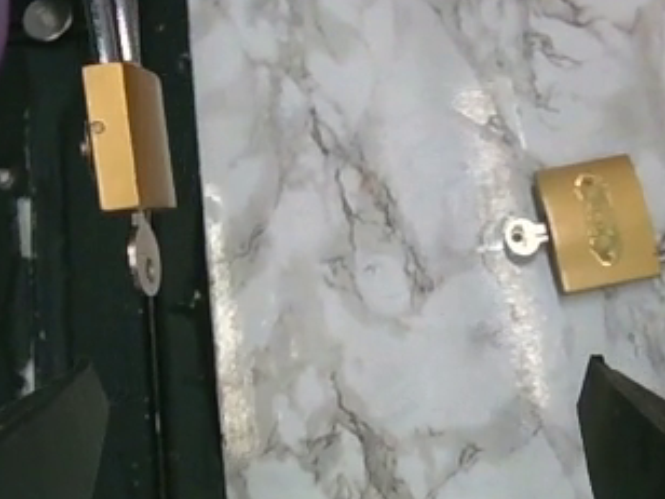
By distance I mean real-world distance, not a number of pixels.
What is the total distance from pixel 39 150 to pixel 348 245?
18.9cm

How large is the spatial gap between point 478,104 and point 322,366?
0.551 ft

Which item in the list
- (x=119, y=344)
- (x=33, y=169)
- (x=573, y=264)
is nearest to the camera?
(x=573, y=264)

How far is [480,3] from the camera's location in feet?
1.609

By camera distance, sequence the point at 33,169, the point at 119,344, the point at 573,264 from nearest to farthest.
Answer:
the point at 573,264
the point at 119,344
the point at 33,169

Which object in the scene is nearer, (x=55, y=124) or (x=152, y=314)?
(x=152, y=314)

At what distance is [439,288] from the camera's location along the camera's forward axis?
0.442m

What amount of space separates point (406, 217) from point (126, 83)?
31.2 centimetres

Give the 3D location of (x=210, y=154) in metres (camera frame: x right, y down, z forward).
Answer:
(-0.068, -0.053, 0.483)

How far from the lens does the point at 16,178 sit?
0.491 metres

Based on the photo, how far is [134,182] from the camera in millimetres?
153

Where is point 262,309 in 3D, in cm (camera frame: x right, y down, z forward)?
(-3.7, 3.2, 45.1)

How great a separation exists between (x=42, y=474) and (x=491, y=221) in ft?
1.159

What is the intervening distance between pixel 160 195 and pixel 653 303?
0.331m

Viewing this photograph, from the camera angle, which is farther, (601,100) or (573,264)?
(601,100)

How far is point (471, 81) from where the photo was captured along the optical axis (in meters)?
0.476

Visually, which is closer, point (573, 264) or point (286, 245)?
point (573, 264)

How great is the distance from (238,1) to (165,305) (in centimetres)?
18.7

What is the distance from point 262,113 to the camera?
487 mm

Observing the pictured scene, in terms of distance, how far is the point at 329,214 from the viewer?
0.463 metres

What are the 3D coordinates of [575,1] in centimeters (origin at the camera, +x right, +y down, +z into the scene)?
(13.9, -14.2, 48.3)

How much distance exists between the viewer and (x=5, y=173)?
0.492 meters

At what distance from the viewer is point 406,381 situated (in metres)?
0.430
